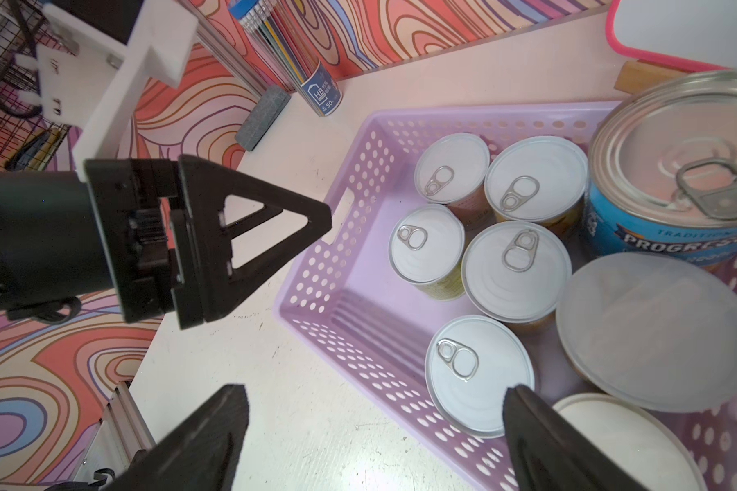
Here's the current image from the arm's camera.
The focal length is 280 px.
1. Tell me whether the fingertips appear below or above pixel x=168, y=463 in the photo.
The fingertips appear above pixel x=168, y=463 in the photo.
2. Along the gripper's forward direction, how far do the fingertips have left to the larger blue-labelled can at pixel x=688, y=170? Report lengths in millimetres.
80 mm.
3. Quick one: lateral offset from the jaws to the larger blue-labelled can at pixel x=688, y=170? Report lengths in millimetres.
Should be 157 mm to the right.
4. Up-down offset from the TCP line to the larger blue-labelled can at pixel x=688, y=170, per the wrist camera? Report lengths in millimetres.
56 mm up.
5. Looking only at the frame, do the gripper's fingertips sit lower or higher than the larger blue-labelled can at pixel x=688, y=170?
The gripper's fingertips are lower in the frame.
